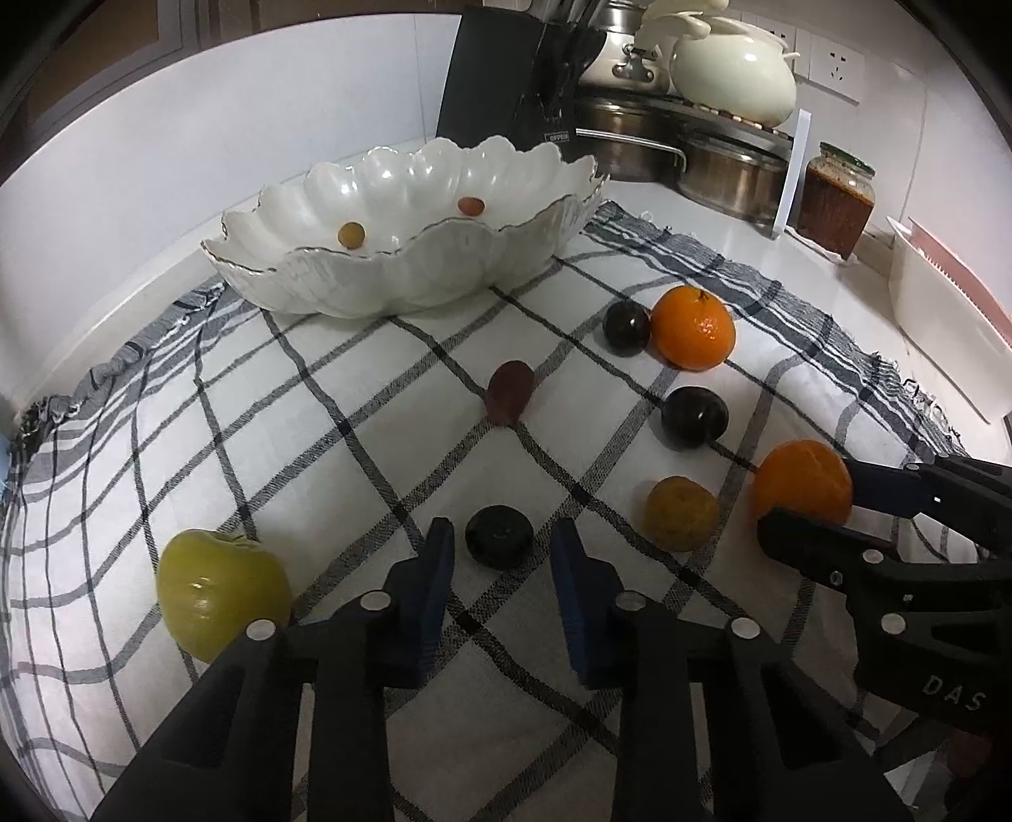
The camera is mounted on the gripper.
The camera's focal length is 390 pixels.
How much is the width of the small dark fruit at (498, 536)? [metres]
~0.023 meters

Compare the depth of the scalloped white bowl and the green fruit at (222, 592). Which is farther?
the scalloped white bowl

Find which of the black-and-white checked cloth and the small dark fruit at (498, 536) lies farther from the camera.
the black-and-white checked cloth

